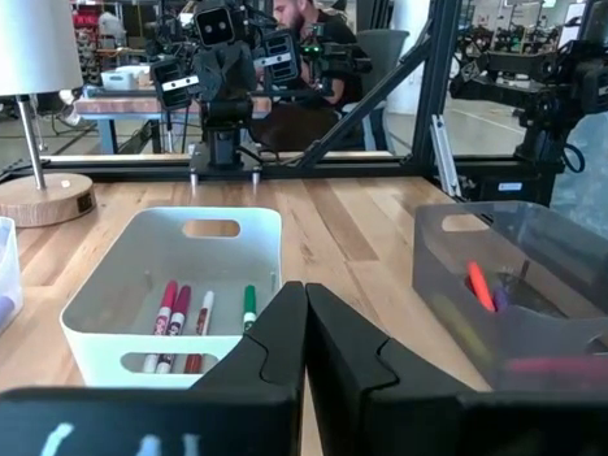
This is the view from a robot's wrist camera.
What's the camera's distance to point (478, 199), in inches?
=> Around 33.7 inches.
Measure the straight-line distance from point (483, 252) to point (55, 135). Give it in inches.
=> Around 143.5 inches.
How much distance separates the camera from point (337, 383), in inches?
=> Around 3.0 inches.
Please determine how far apart point (412, 377) and point (478, 199) are. Give it in inches.
=> Around 34.0 inches.
Judging from the image, how far is point (346, 220) from point (337, 383), in inches?
=> Around 20.7 inches.
distance camera point (412, 377)
Give it in inches.
=> Around 2.4 inches.
what depth is point (483, 252) at
Give it in inches.
=> Around 18.4 inches.
